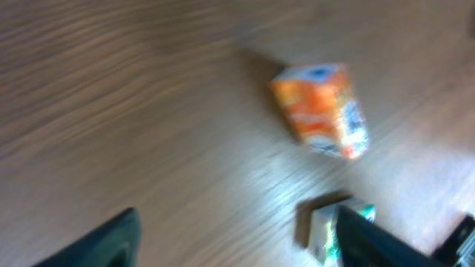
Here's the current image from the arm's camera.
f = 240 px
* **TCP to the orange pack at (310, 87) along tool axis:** 4 inches.
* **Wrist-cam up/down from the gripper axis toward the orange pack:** Up.
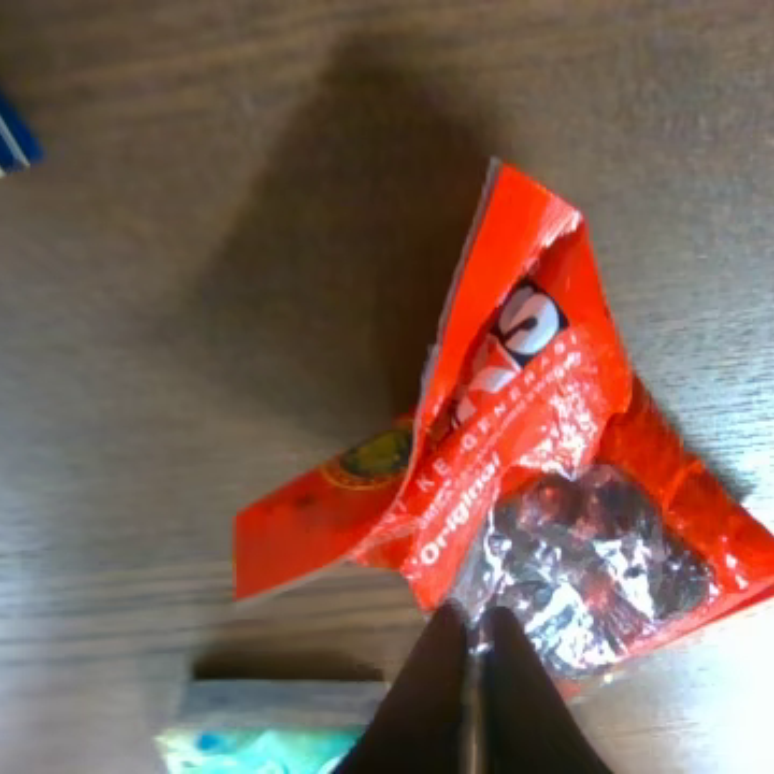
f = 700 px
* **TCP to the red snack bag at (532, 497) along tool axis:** 3 inches.
